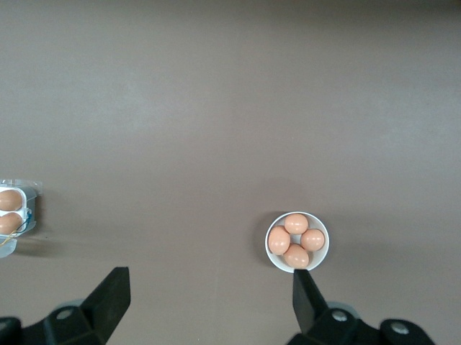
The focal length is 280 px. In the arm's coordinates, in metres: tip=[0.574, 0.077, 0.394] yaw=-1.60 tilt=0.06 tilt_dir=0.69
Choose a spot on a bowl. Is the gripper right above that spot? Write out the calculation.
Bowl: at (315, 256)
Going straight down, the gripper lands at: (232, 189)
Error right in the picture ~ 0.158 m
Error up in the picture ~ -0.127 m
Picture right, in the arm's axes = (cos(yaw), sin(yaw)) = (cos(-1.60), sin(-1.60)) = (-0.029, -1.000)
Picture up, in the arm's axes = (-sin(yaw), cos(yaw)) = (1.000, -0.029)
Move = error right * picture right + error up * picture up = 0.158 * (-0.029, -1.000) + (-0.127) * (1.000, -0.029) = (-0.132, -0.154) m
Target = tip + move = (0.574, 0.077) + (-0.132, -0.154) = (0.442, -0.077) m
Length of the move = sqrt((-0.132)**2 + (-0.154)**2) = 0.203 m
Lined up (within 0.02 m)? 0.203 >= 0.02, so no
